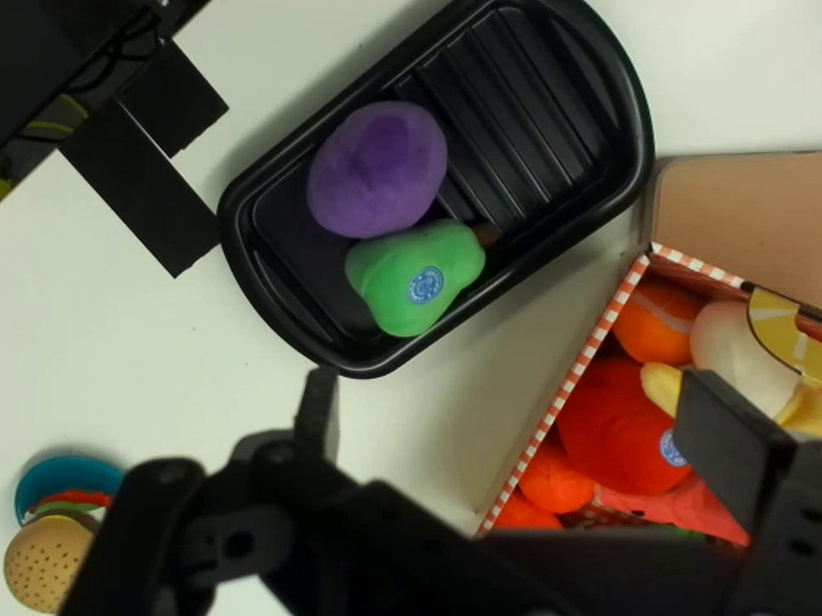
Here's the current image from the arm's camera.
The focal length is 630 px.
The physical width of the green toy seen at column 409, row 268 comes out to 5.2 cm.
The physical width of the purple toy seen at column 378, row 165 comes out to 6.8 cm.
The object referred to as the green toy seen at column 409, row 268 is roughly 7.5 cm long.
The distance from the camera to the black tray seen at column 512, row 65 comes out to 36.4 cm.
